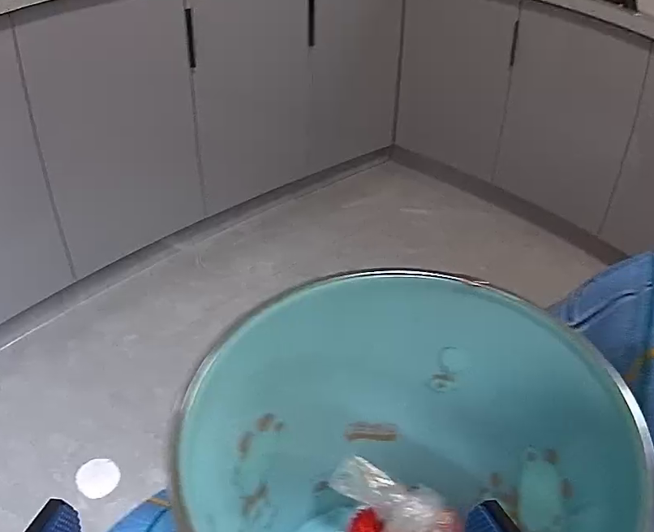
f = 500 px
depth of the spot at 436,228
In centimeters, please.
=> 154.8 centimeters
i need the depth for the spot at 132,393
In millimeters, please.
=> 943 millimeters
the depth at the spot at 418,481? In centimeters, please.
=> 34.6 centimeters
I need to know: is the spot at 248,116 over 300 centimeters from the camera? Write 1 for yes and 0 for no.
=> 0
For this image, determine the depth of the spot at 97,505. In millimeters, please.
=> 730 millimeters
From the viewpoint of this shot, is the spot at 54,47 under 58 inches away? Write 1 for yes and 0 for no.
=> 1
